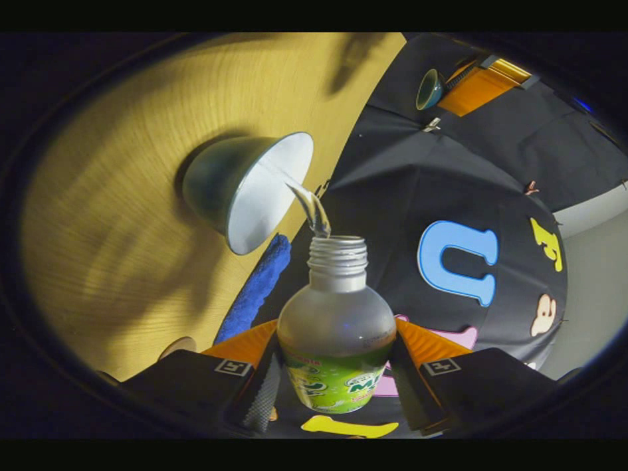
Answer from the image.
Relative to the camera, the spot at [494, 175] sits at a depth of 461 mm.
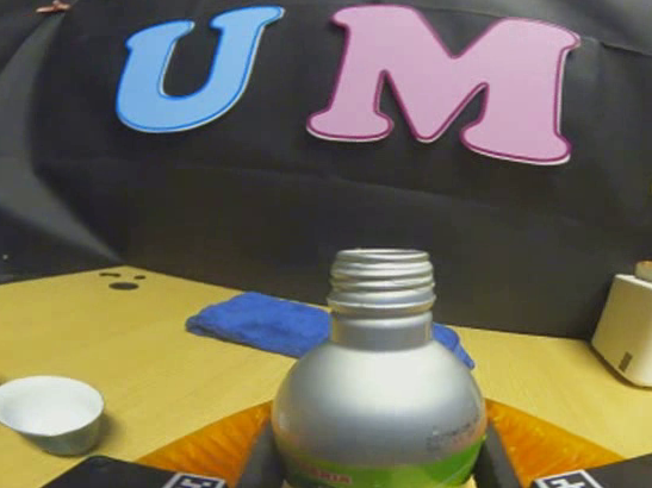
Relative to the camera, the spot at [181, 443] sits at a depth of 96 mm.
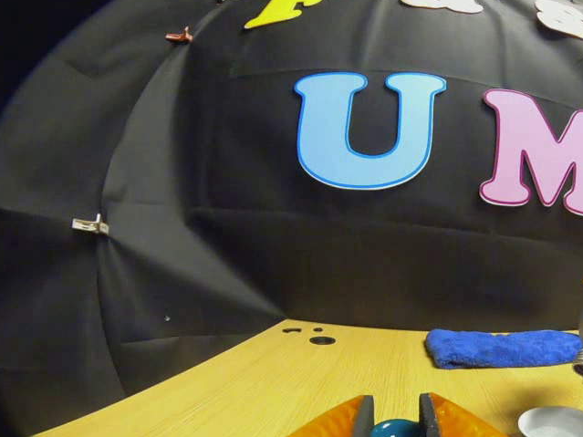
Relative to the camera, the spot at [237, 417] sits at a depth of 255 mm.
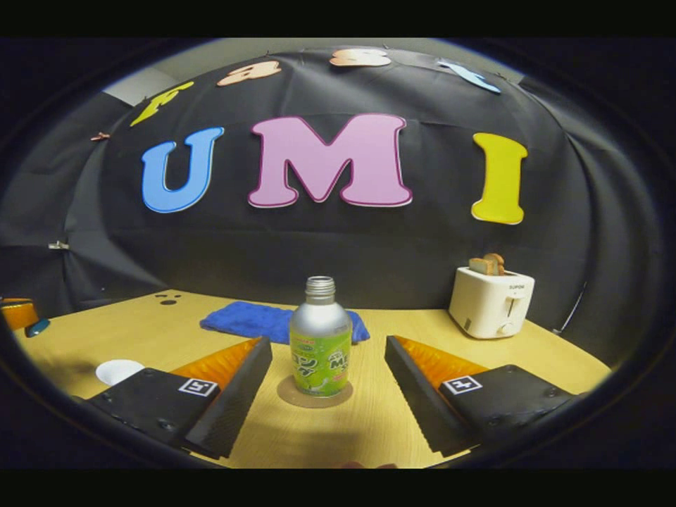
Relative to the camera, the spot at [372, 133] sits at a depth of 418 mm.
